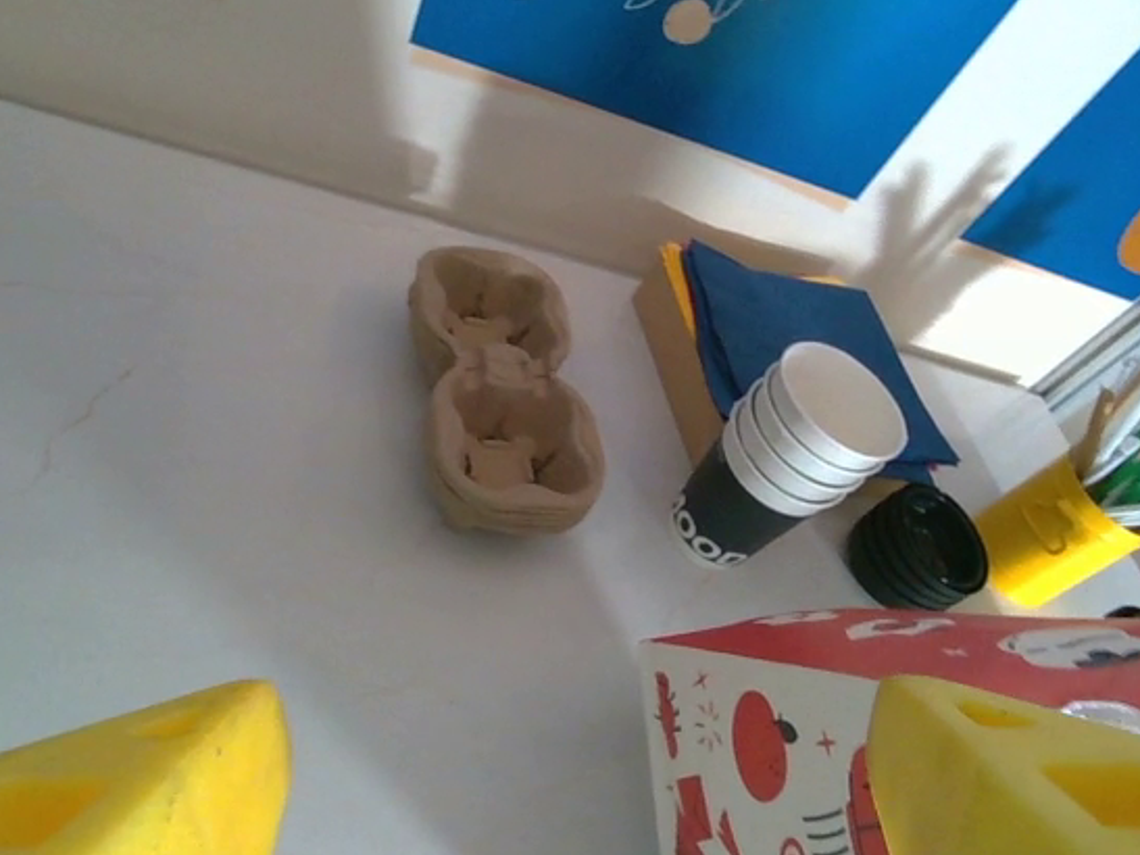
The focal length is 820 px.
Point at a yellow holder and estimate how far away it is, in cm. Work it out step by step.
Location: (1047, 536)
Opposite edges: (1023, 484), (1081, 581)
Size in the image = sqrt((1081 - 1023)**2 + (581 - 484)**2) = 113 px
True size ~ 8.6 cm
Depth = focal length * true size / size in the image = 820 * 8.6 / 113 = 62.4 cm
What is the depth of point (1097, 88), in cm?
67.6
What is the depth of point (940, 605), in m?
0.593
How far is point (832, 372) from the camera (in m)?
0.497
